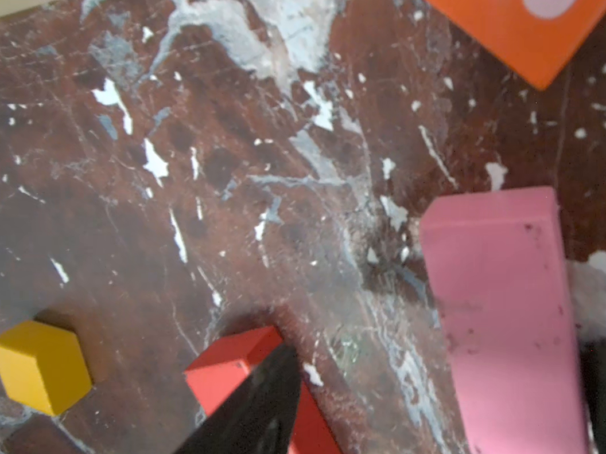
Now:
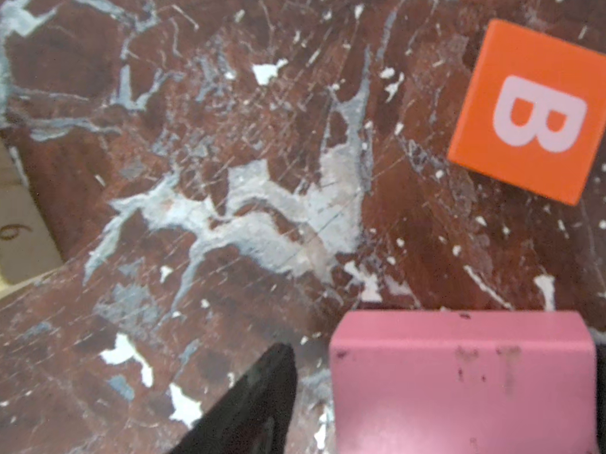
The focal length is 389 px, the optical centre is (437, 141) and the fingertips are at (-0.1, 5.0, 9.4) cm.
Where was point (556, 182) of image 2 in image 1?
[530, 57]
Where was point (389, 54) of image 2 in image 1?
out of view
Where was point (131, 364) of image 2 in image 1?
[115, 109]
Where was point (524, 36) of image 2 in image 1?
out of view
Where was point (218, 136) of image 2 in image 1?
out of view
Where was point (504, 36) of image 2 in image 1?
out of view
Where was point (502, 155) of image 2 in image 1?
[477, 2]
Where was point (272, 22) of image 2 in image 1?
out of view
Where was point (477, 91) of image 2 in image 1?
out of view
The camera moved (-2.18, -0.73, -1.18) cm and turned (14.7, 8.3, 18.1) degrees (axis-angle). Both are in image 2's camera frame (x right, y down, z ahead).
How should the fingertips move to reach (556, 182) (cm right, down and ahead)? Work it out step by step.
Same point in image 1: (530, 57)
Lens distortion: small
Corrected for the turn = (530, 57) rotated by (-14.7, -8.3, -18.1) degrees = (457, 142)
Shift in x = 457 - 556 = -99 px
Pixels from centre = 457 - 437 = 20 px
Depth = (focal length × move right - pixels from centre × move ahead) / shift = (389 × (-2.18) - 20 × (-1.18)) / (-99) = (-848.02 - (-23.6)) / (-99) = -824.42 / (-99) = 8.3 cm
Right of the camera = (x - centre x) × depth / focal length = (556 - 437) × 8.3 / 389 = 2.5 cm
Down from the camera = (y - centre y) × depth / focal length = (182 - 141) × 8.3 / 389 = 0.9 cm
From the fingertips = (right, down, depth) - fingertips = (2.5, 0.9, 8.3) - (-0.1, 5.0, 9.4) = (2.6, -4.1, -1.1) cm
Would the fingertips close on that exact spot? no
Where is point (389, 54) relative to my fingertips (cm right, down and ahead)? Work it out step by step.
Same point in image 1: out of view, so can't triangulate
Depth by eye ≈ 9.8 cm
Right of the camera = (x - centre x) × depth / focal length = (389 - 437) × 9.8 / 389 = -1.2 cm
Down from the camera = (y - centre y) × depth / focal length = (54 - 141) × 9.8 / 389 = -2.2 cm
From the fingertips = (right, down, depth) - fingertips = (-1.2, -2.2, 9.8) - (-0.1, 5.0, 9.4) = (-1.1, -7.2, 0.4) cm
Would the fingertips close on that exact spot? no
